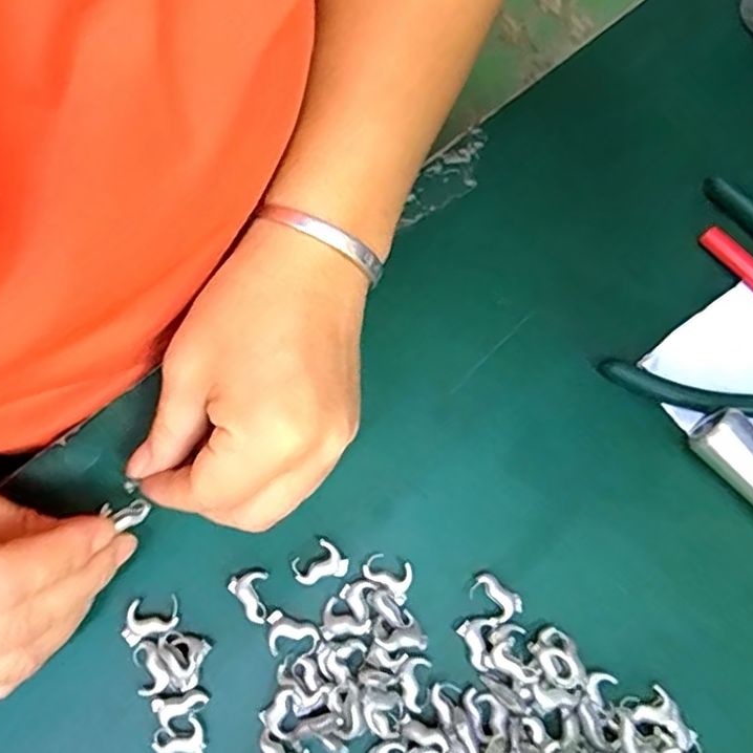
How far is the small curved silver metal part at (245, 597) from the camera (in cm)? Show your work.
Opposite edges: (257, 569), (257, 624)
True size ≈ 2.2 cm
Apparent size = 624 - 569 = 55 px
Focal length ≈ 670 px
Distance from the camera = focal length * true size / apparent size = 670 * 2.2 / 55 = 26.8 cm
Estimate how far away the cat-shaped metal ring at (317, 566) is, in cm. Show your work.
Opposite edges: (298, 582), (338, 550)
True size ≈ 2.1 cm
Apparent size = sqrt((338 - 298)^2 + (582 - 550)^2) = 51 px
Distance from the camera = focal length * true size / apparent size = 670 * 2.1 / 51 = 27.6 cm
